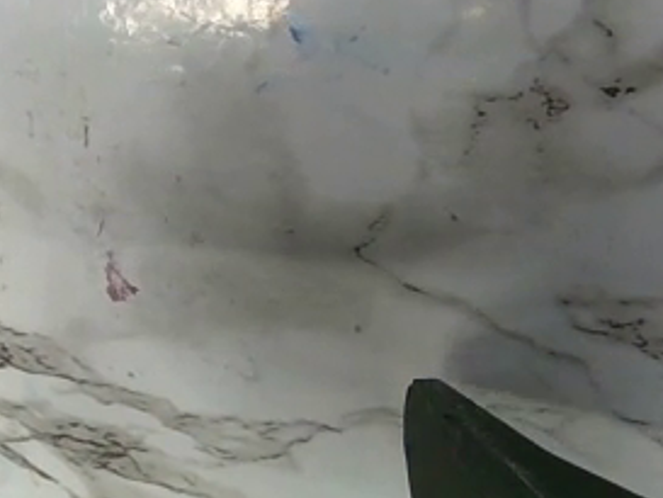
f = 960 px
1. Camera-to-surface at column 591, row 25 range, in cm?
12.2 centimetres
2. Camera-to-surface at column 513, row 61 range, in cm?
12.8 centimetres
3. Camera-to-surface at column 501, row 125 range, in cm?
13.3 centimetres
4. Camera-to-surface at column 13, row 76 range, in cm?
15.9 centimetres
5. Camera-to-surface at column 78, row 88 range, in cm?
15.5 centimetres
